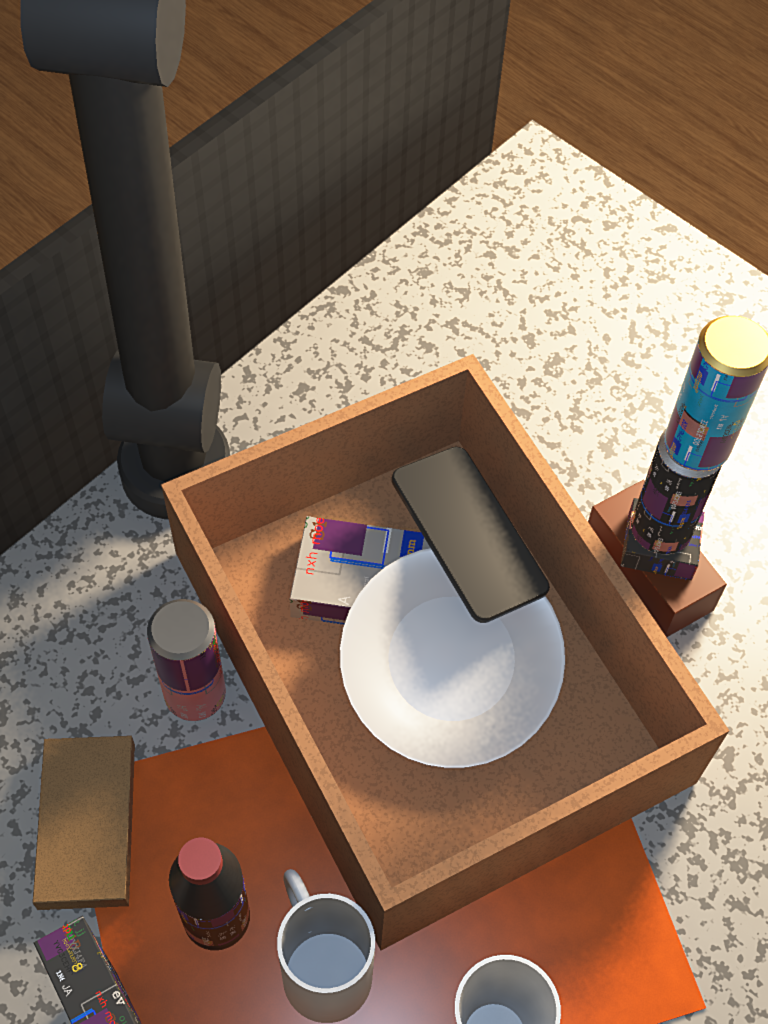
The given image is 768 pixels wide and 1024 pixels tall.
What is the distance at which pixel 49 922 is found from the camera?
1.150m

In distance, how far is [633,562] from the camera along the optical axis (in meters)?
1.252

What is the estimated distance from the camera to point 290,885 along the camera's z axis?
1.076 m

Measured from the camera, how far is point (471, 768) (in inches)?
47.94

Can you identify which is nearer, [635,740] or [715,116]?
[635,740]

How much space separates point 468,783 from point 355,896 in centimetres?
13.6

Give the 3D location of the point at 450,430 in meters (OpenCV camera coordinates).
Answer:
(0.062, -0.076, 1.356)

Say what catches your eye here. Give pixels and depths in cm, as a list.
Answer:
- can (717, 392): 103.0 cm
- box (85, 823): 116.6 cm

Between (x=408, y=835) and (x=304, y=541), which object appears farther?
(x=304, y=541)

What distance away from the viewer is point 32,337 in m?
1.245

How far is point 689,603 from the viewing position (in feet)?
4.092

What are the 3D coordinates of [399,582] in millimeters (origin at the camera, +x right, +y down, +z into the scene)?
(13, 60, 1241)

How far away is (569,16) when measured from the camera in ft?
9.140

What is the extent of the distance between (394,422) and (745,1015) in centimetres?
56.8

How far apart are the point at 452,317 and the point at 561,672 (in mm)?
421

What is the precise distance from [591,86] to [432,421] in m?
1.577

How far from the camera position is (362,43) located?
53.30 inches

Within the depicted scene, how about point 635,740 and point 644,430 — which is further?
point 644,430
